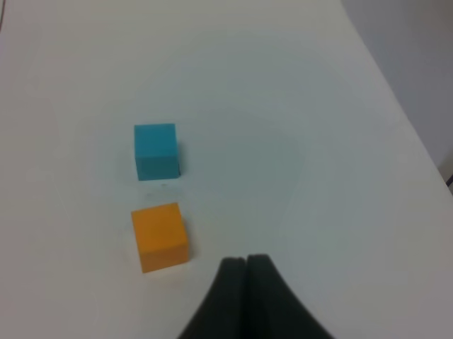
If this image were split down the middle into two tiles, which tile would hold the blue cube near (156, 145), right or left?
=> Left.
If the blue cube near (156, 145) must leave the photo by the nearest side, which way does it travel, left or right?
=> Left.
